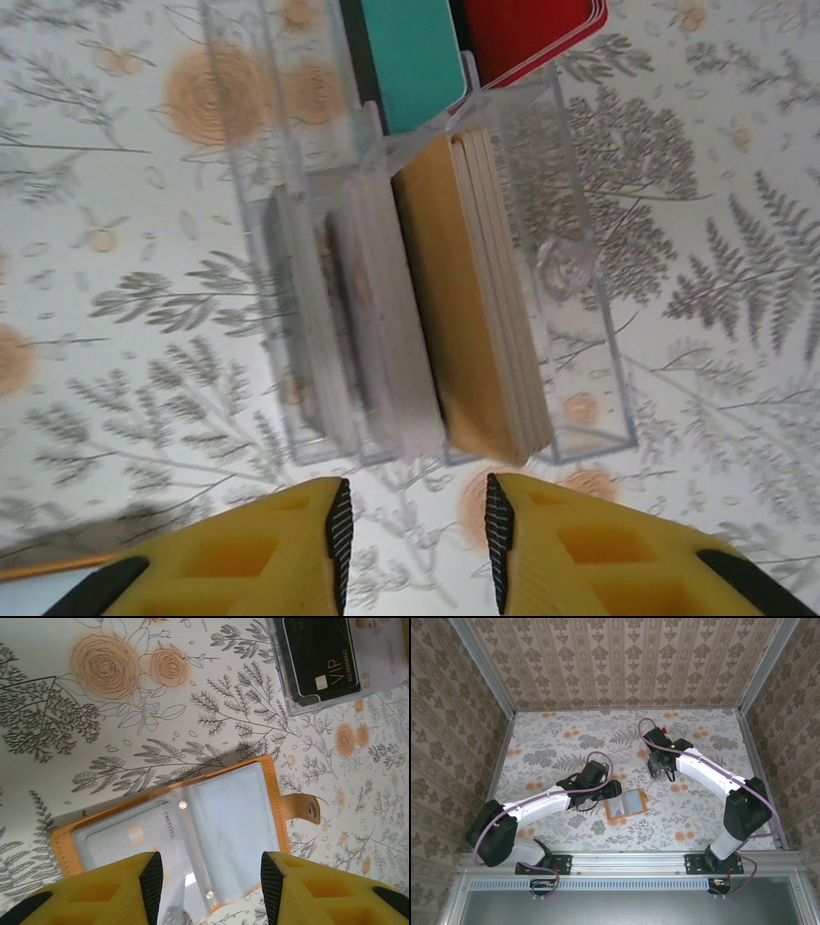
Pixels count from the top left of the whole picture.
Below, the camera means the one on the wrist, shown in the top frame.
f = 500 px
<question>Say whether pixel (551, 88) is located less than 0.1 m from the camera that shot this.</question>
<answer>no</answer>
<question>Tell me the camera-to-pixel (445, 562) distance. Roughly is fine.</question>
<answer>Looks like 0.22 m.</answer>
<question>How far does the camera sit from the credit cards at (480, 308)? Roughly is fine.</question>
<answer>Estimated at 0.13 m.</answer>
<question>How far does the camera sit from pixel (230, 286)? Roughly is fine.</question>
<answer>0.21 m, roughly.</answer>
